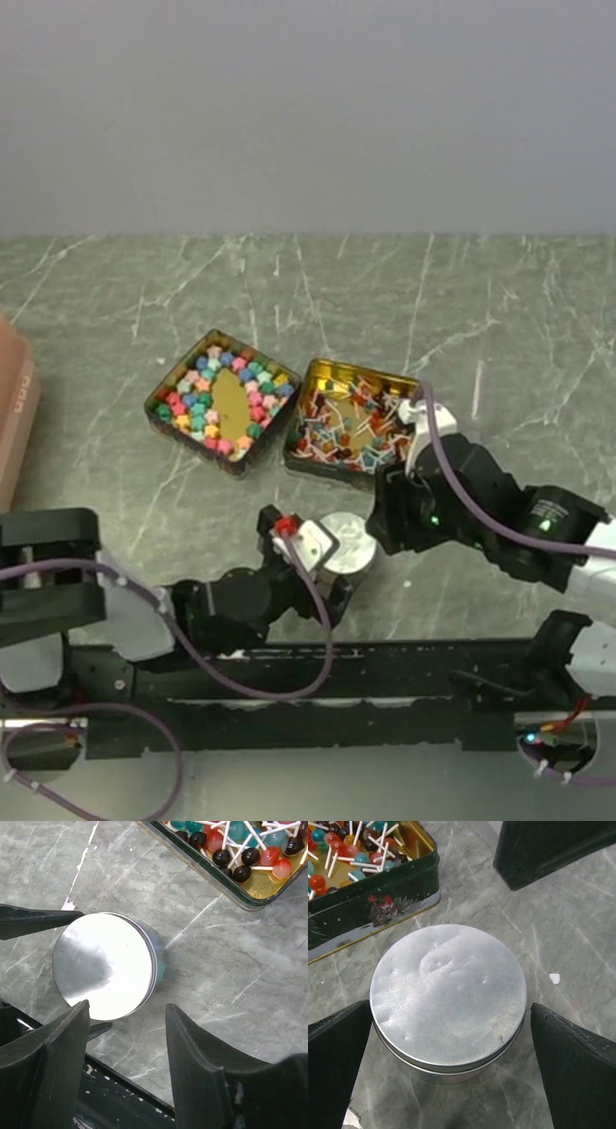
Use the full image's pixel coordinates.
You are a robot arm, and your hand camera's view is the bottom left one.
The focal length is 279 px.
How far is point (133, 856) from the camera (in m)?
0.260
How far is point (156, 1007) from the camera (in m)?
0.269
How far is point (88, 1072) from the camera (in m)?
0.296
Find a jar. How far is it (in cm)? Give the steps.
Pixel: (106, 965)
Endpoints: (60, 936), (152, 991)
Apparent size = √((152 − 60)² + (991 − 936)²) = 107 px
Actual size ≈ 8.4 cm
Depth = focal length × actual size ÷ apparent size = 279 × 8.4 ÷ 107 = 21.9 cm
